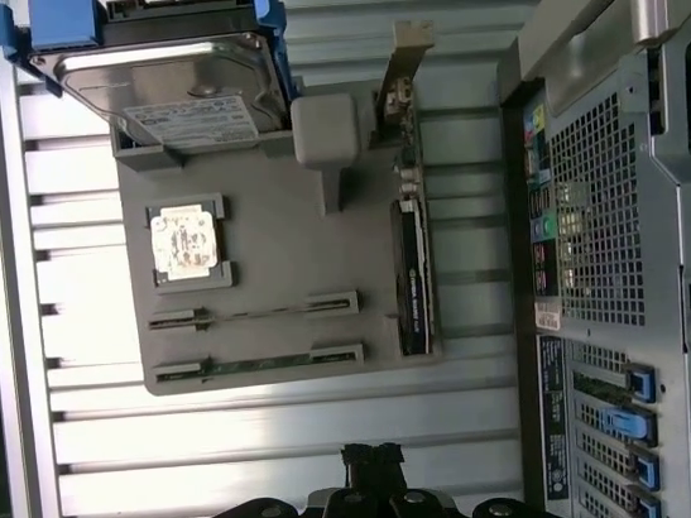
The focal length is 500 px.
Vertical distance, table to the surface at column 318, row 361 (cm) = 3.0
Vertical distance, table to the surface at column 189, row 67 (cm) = 13.9
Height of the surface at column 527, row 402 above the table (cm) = 1.5
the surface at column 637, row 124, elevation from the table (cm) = 14.4
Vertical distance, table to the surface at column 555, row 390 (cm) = 1.7
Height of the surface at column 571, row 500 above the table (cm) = 1.8
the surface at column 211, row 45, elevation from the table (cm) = 15.1
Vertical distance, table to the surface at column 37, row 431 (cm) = 0.0
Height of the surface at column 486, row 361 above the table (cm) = 0.0
